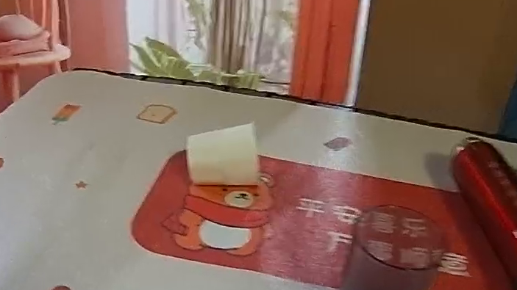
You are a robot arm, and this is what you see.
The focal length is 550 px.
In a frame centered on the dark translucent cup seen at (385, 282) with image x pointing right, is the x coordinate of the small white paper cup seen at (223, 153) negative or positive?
negative
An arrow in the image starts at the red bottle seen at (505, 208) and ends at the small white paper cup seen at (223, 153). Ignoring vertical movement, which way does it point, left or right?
left
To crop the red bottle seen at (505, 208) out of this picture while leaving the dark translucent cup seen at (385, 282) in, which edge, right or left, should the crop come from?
right
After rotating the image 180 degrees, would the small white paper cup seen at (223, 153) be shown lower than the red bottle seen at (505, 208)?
yes
